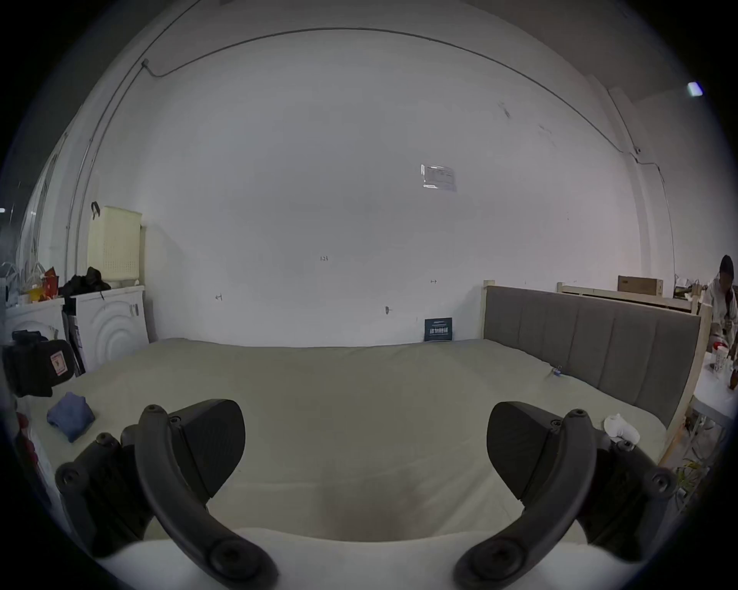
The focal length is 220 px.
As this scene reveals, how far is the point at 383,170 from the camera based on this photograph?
1.12m

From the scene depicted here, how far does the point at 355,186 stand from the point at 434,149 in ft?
1.93

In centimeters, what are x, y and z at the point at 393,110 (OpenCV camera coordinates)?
(16.0, -120.6, 108.5)

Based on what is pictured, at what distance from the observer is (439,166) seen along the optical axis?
1156mm

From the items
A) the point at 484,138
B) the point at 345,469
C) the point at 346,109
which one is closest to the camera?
the point at 345,469

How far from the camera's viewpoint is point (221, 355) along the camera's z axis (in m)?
0.89

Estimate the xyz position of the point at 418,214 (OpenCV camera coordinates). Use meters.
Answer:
(0.282, -0.463, 1.171)

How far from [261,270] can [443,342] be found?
42.75 inches

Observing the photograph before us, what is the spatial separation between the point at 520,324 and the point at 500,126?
5.065ft

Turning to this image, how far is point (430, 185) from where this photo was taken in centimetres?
116.2

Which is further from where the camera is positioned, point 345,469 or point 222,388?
point 222,388

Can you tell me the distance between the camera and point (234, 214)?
3.442 feet

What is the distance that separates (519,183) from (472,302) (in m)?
0.99

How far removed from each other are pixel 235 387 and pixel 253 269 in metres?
0.69

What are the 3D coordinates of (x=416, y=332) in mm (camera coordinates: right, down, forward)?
(269, 209, 1225)

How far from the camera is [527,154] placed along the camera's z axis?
121.8cm

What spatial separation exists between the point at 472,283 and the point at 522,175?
98.7 cm

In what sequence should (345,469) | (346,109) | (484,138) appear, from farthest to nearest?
(484,138) > (346,109) > (345,469)

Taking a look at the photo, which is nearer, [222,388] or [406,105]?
[222,388]

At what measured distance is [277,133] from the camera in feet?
3.35

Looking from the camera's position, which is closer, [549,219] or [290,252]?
[290,252]

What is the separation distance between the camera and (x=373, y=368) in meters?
0.84

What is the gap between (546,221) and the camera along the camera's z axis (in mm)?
1282
